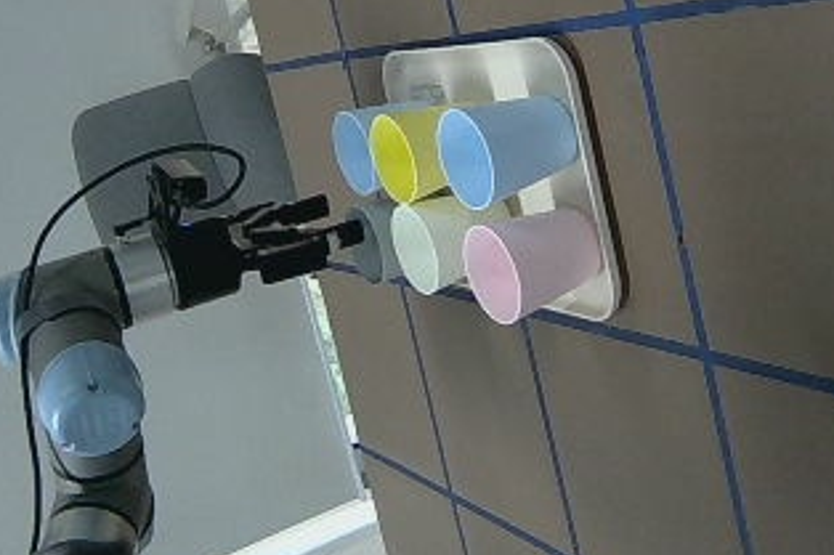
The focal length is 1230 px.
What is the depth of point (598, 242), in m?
0.914
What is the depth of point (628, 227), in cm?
88.9
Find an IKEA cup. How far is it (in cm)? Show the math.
Position in the image: (402, 136)
Endpoints: (407, 110), (407, 203)
Size in the image = 203 - 110 = 93 px
True size: about 7.6 cm
Distance from the camera = focal length * true size / size in the image = 1230 * 7.6 / 93 = 100.5 cm
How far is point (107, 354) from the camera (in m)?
0.938
